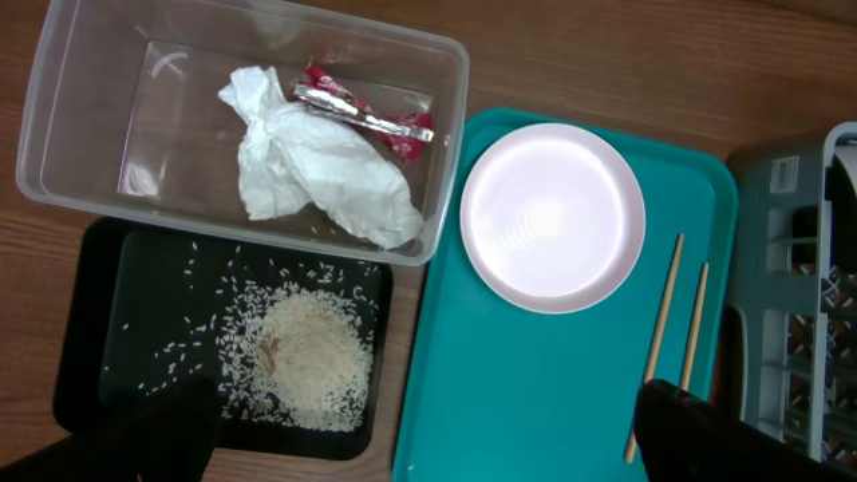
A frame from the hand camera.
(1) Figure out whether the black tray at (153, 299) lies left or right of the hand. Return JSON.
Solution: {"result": "left"}
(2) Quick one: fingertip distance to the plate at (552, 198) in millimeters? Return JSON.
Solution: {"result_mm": 379}
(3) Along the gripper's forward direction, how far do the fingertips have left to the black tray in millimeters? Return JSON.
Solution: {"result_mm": 271}
